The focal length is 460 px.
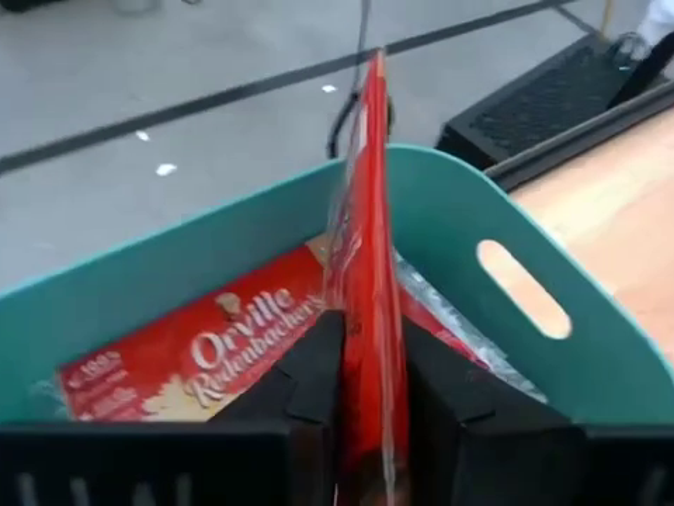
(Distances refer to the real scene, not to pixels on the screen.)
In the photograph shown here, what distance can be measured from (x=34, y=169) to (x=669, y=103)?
1.590 metres

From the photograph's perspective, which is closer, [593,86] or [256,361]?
[256,361]

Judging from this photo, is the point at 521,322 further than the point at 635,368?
Yes

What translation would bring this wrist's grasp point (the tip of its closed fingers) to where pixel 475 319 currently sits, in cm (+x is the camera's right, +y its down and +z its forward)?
(7.4, 1.8, 15.6)

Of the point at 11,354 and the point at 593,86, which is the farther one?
the point at 593,86

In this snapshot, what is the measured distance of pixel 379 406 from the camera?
0.077m

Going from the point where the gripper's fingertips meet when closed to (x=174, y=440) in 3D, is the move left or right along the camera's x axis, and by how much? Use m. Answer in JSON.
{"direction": "left", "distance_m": 0.018}

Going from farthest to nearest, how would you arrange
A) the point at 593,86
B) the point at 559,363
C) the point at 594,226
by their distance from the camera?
the point at 593,86
the point at 594,226
the point at 559,363

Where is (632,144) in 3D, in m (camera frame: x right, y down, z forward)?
(0.296, -0.109, 0.465)

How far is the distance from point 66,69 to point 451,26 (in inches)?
67.88

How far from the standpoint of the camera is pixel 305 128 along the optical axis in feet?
5.496

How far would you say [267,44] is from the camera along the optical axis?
1935 millimetres

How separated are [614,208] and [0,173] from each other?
1.617m

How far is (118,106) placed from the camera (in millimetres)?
1598

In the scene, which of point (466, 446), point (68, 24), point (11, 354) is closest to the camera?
point (466, 446)

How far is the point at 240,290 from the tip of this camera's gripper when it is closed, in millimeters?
130

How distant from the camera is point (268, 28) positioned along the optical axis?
1996 mm

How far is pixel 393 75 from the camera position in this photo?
6.349 feet

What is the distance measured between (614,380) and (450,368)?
0.179m

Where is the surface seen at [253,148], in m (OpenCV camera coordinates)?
(-0.293, -0.364, 1.580)

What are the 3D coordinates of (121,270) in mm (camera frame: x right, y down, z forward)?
(-88, 7, 182)

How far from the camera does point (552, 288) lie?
8.82 inches

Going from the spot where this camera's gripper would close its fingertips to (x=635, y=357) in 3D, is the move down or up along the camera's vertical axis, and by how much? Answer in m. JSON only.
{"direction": "down", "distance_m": 0.025}

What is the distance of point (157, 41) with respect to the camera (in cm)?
183.4

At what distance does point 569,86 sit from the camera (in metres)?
1.016

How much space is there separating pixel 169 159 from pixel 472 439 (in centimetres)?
158.8

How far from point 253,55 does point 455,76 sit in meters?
0.873
